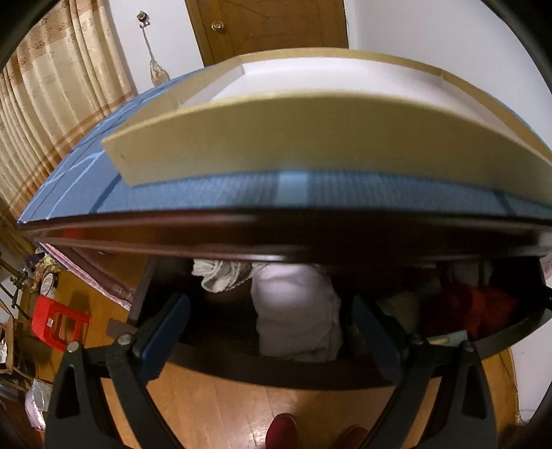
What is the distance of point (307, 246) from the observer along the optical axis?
0.217 ft

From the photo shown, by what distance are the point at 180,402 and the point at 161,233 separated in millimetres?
893

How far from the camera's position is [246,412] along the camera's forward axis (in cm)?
56.2

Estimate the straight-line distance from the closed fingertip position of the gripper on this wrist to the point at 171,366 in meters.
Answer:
0.854

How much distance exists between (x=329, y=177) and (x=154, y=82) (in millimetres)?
1336

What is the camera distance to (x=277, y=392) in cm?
59.9

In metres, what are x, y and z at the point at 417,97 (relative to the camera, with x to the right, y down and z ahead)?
(0.128, -0.121, 0.126)

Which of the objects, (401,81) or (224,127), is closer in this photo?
(224,127)

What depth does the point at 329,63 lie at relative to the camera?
0.201 meters

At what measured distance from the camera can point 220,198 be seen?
0.231 ft

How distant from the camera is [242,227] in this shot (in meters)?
0.066

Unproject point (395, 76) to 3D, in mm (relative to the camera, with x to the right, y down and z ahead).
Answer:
(148, -191, 172)

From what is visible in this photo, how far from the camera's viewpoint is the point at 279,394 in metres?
0.594

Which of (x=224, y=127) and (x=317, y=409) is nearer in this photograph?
(x=224, y=127)

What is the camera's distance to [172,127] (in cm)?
6.1

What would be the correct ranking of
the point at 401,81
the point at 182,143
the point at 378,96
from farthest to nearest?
the point at 401,81
the point at 182,143
the point at 378,96

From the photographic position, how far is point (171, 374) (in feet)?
2.170

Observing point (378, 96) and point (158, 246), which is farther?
point (158, 246)

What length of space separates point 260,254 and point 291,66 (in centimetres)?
26.7

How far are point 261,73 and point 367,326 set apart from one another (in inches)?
11.24

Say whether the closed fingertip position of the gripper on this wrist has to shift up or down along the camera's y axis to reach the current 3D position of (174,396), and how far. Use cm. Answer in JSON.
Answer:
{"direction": "down", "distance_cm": 61.0}

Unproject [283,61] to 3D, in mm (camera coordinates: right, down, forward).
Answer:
(15, -226, 212)

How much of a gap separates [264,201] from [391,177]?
45 mm

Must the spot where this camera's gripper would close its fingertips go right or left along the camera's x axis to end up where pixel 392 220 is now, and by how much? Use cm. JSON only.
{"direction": "right", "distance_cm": 3.6}

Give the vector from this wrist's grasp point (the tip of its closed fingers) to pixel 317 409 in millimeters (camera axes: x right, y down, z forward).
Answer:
(157, 564, 411)

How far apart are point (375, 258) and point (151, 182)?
0.315 feet

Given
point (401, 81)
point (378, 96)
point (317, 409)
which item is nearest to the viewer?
point (378, 96)
